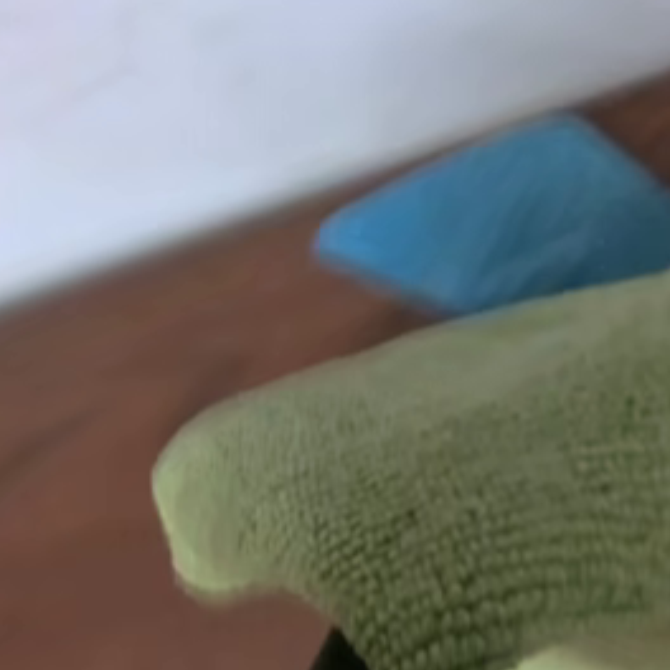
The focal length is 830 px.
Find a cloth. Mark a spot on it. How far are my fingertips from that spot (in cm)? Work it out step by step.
Where the fingertips would meet: pixel (391, 659), depth: about 9.5 cm
Cloth: pixel (534, 216), depth: about 29.9 cm
Forward = object depth - fingertip depth = 29.9 - 9.5 = 20.4 cm
Right of the fingertips: about 5.1 cm
Down from the fingertips: about -8.6 cm
Straight-line distance = sqrt(forward^2 + right^2 + down^2) = sqrt(20.4^2 + 5.1^2 + (-8.6)^2) = 22.7 cm
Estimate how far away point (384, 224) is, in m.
0.332
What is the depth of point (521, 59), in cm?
34.3
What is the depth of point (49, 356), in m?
0.369
